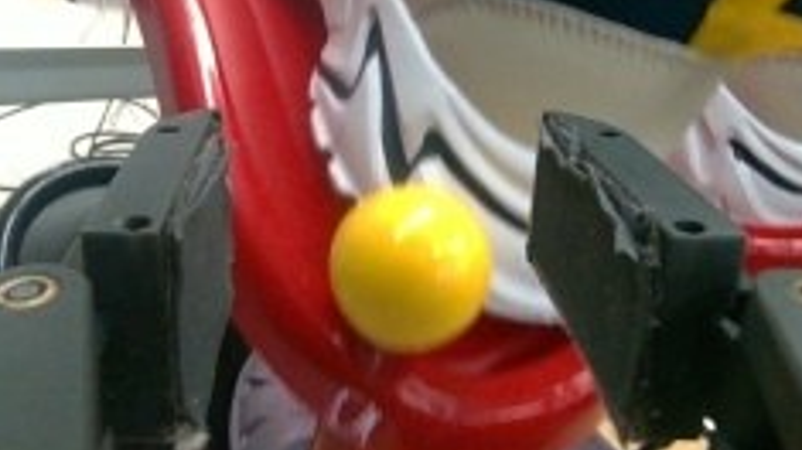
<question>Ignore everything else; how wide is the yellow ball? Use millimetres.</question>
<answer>30 millimeters.</answer>
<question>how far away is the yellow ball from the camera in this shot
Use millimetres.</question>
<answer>134 millimeters.</answer>
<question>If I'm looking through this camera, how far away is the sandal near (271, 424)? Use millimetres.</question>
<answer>319 millimeters.</answer>
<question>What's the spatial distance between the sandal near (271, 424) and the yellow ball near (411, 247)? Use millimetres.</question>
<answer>211 millimeters.</answer>
